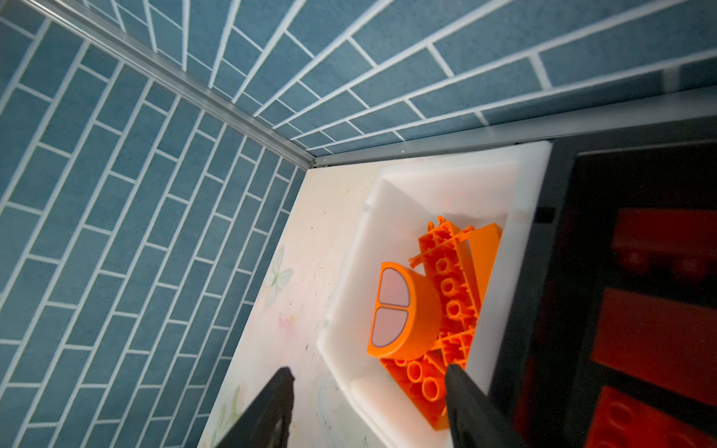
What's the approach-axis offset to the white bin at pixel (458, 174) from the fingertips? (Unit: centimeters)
9
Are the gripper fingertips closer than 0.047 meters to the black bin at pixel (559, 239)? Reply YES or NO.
NO.
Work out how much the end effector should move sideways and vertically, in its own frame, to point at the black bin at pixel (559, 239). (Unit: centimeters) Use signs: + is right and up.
8, 4
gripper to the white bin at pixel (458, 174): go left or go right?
right
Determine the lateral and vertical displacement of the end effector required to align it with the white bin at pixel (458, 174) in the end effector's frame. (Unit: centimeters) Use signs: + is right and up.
6, 5
